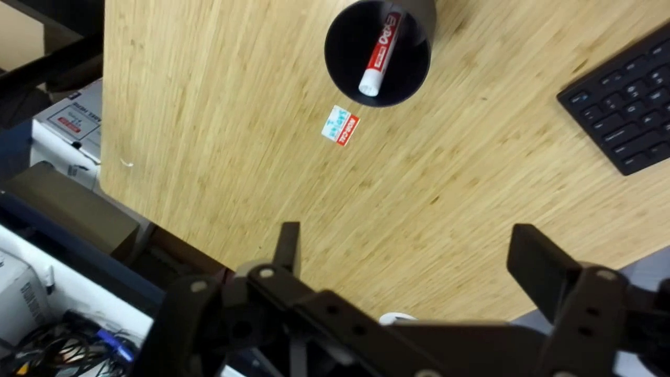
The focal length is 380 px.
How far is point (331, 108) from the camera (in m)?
0.494
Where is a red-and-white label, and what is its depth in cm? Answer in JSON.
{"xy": [338, 130], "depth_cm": 51.2}
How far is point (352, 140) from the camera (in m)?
0.515
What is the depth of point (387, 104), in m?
0.337
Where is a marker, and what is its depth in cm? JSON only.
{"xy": [375, 71], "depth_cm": 33.7}
